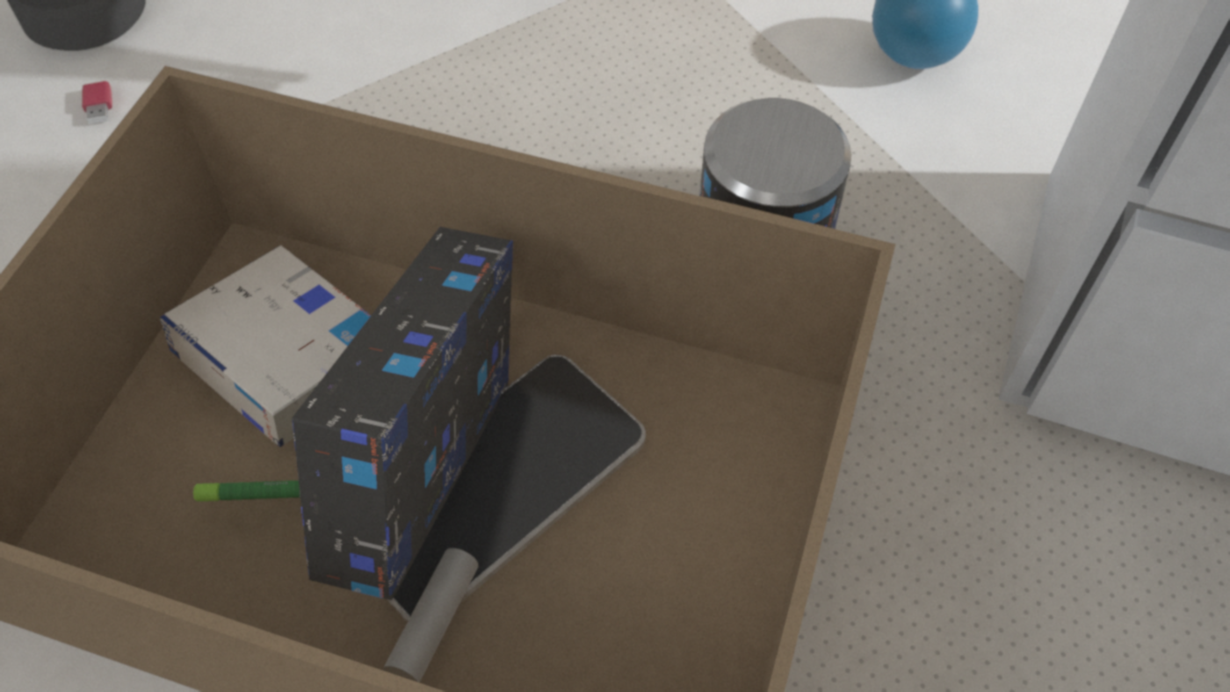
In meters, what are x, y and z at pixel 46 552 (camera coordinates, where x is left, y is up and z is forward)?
(0.281, -0.102, 0.569)

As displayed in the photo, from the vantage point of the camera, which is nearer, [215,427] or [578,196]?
[578,196]

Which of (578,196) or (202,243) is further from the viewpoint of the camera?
(202,243)

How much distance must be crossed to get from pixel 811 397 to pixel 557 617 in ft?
0.59

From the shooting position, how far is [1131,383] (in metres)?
0.55

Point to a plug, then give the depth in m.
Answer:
(97, 101), 0.737 m

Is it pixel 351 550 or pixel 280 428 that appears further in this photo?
pixel 280 428

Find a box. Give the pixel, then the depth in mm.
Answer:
(403, 413), 457 mm

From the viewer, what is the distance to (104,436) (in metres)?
0.61

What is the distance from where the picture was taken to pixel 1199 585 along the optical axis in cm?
56.1

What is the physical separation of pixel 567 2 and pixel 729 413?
34.7 centimetres

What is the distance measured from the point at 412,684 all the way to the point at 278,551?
7.17 inches

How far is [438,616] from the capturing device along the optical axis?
520 mm

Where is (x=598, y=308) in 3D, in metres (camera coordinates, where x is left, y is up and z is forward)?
(0.009, 0.021, 0.636)

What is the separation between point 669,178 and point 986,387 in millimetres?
226

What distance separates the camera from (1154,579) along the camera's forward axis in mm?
562

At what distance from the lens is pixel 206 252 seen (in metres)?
0.67

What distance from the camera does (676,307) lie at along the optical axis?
61.2cm

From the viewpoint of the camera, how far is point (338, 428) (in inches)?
17.46
